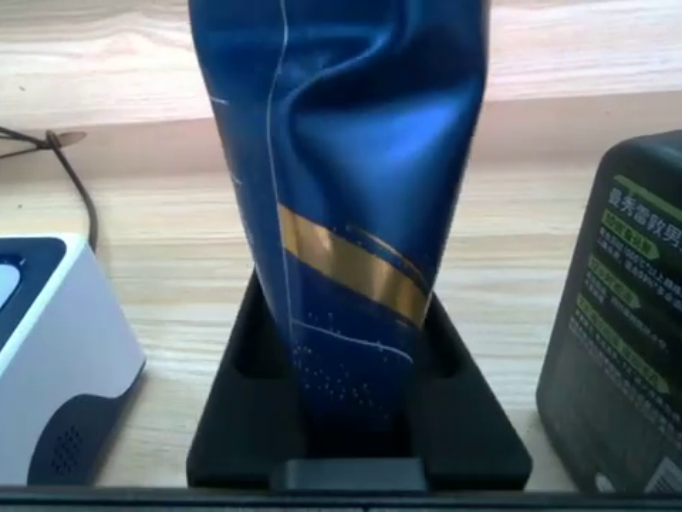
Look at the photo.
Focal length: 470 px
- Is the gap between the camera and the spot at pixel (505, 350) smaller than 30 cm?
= Yes
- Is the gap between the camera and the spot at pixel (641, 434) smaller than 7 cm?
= No
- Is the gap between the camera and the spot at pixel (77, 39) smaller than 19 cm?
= No
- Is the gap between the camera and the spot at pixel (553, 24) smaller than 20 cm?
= No
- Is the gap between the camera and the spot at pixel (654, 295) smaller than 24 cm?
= Yes
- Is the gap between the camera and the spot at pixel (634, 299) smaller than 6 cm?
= No
